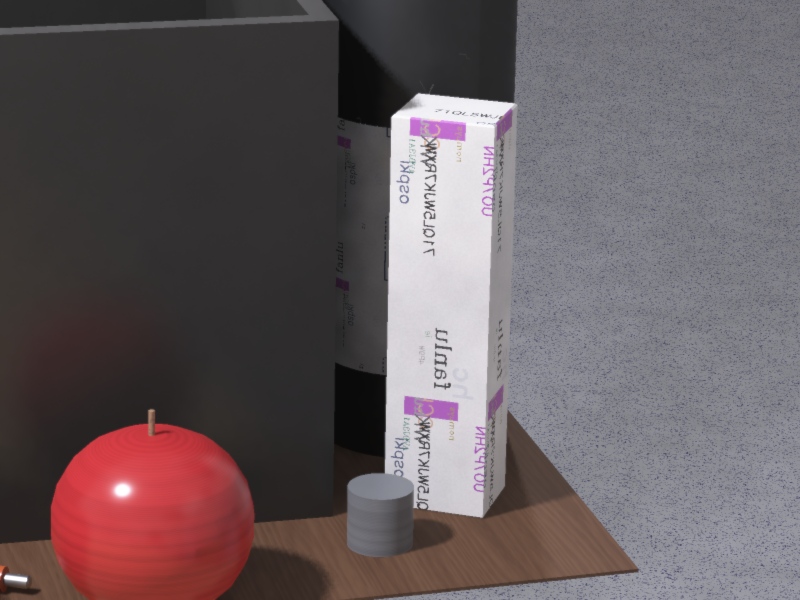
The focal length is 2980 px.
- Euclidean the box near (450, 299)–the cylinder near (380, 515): 0.10 m
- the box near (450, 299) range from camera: 1.26 m
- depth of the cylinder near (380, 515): 1.24 m
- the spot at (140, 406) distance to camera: 1.25 m
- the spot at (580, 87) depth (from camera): 5.04 m
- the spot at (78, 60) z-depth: 1.19 m
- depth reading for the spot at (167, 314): 1.24 m
